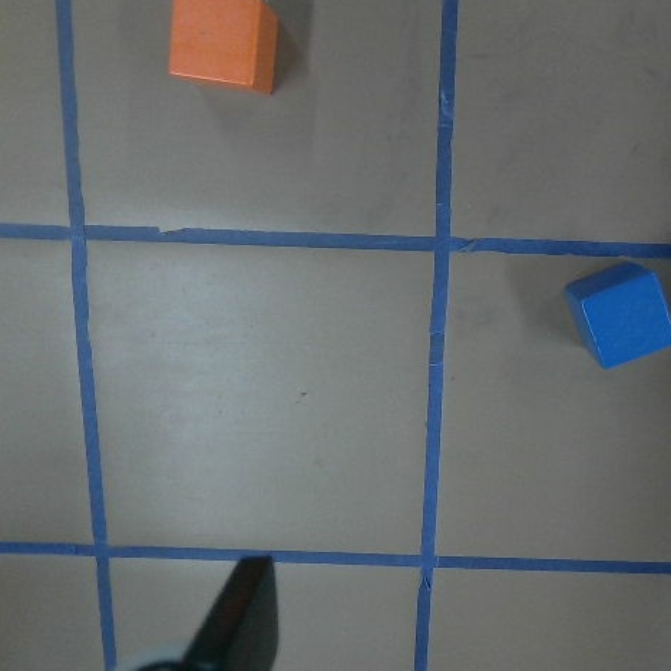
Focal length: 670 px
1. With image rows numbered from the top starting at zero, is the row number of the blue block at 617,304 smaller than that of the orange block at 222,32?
No.
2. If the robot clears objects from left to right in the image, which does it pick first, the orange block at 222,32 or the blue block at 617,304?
The orange block.
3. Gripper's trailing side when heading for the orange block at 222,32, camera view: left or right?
Right.
